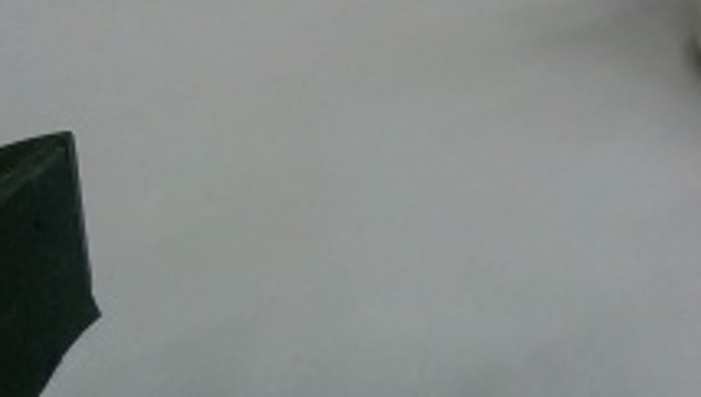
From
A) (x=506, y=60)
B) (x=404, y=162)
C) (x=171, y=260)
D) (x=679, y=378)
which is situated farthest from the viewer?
(x=506, y=60)

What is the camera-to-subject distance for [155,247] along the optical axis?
225mm

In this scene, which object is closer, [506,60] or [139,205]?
[139,205]

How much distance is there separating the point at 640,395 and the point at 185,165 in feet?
0.525

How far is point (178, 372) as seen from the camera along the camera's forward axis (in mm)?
196

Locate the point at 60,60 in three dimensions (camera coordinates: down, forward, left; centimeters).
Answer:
(-5.7, 29.0, 11.9)

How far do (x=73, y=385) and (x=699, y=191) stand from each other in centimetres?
20.6

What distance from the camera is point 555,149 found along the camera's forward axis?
0.257 metres

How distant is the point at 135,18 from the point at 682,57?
0.239 metres

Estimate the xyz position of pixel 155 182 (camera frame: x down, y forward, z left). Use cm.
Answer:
(-0.6, 24.4, 6.6)

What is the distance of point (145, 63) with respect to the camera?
11.35 inches

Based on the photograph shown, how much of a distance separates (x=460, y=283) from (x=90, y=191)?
0.411 ft

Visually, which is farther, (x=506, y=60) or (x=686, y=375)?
(x=506, y=60)

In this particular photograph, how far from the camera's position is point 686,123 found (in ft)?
0.880

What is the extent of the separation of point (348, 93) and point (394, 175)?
0.154 ft

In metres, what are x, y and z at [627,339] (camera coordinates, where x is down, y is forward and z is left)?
(0.040, 0.204, -0.079)

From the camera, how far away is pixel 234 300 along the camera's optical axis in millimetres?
212

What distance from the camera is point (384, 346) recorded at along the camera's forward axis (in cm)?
20.2

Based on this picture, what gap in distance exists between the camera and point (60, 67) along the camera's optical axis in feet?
0.939

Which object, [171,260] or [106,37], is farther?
[106,37]

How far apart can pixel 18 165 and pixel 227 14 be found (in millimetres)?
248

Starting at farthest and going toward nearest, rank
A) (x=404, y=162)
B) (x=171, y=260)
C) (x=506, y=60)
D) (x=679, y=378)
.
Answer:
(x=506, y=60) > (x=404, y=162) > (x=171, y=260) > (x=679, y=378)

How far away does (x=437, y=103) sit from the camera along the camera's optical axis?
274 mm
